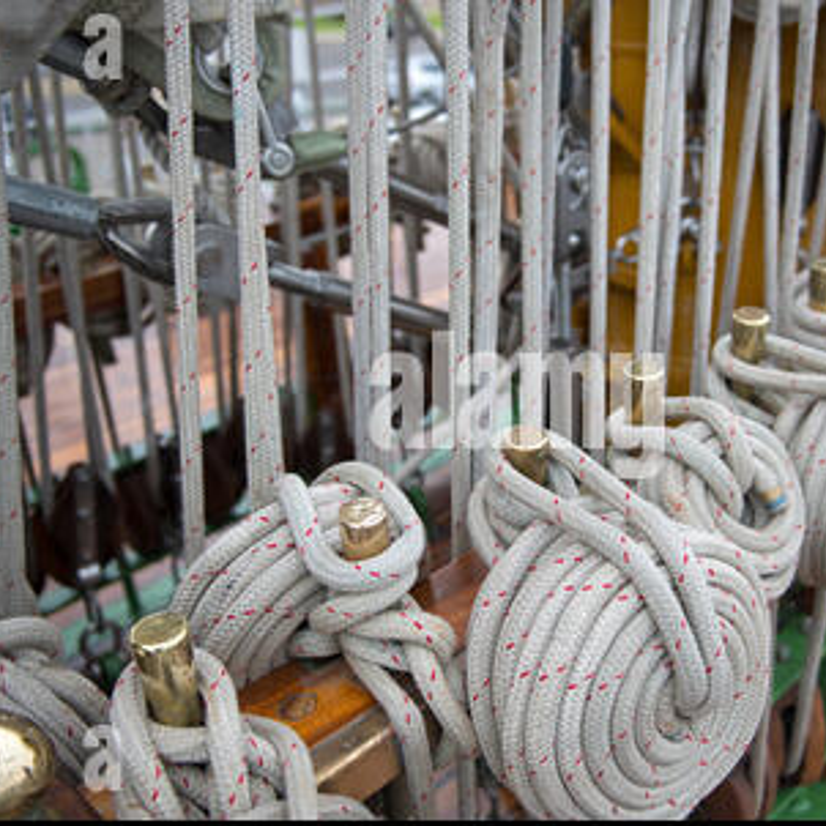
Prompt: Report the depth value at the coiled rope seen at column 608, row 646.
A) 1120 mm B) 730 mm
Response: A

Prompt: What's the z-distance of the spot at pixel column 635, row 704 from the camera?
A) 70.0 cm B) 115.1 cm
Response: B

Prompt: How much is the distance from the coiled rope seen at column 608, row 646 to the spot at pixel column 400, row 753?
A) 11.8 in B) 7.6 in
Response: B

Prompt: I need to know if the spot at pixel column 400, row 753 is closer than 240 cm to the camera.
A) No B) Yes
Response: B

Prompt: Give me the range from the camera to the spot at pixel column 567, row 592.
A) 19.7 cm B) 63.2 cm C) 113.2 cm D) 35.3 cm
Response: C

